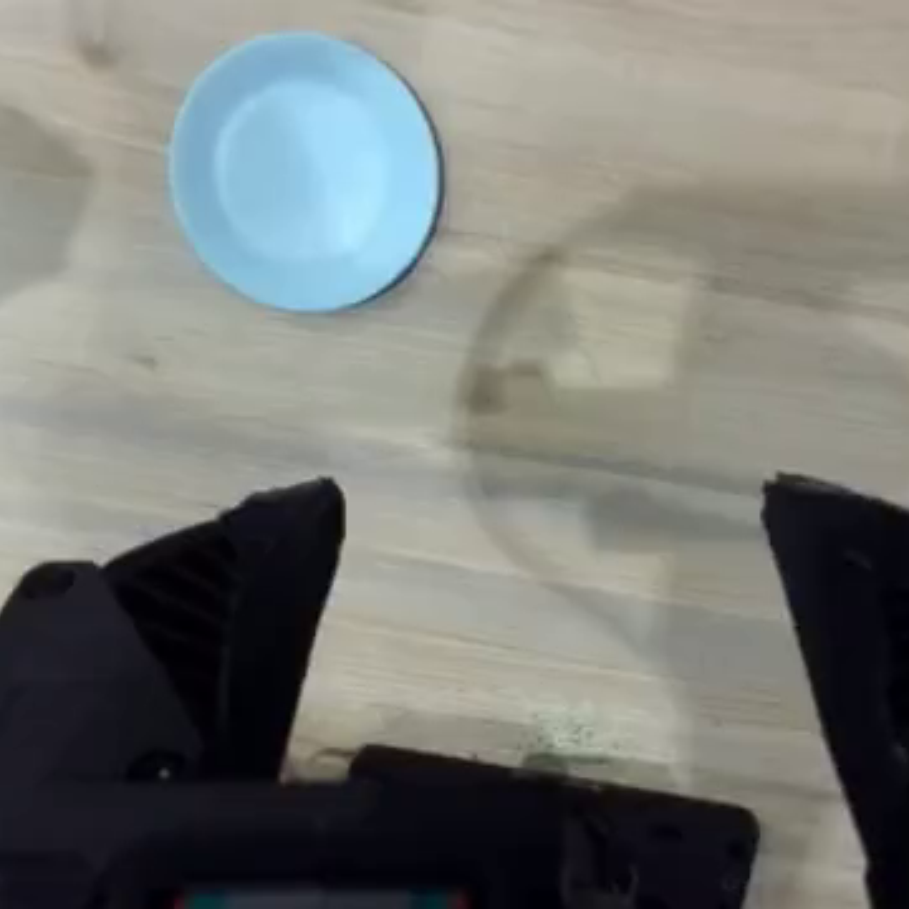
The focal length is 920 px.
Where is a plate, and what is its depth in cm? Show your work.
Location: (304, 172)
Endpoints: (167, 171), (443, 171)
Span in the image = 443 − 167 = 276 px
Actual span ≈ 11.8 cm
Depth = focal length × actual span / span in the image = 920 × 11.8 / 276 = 39.3 cm
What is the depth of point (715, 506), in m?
0.42
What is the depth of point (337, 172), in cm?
39.4
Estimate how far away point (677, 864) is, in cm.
43.2
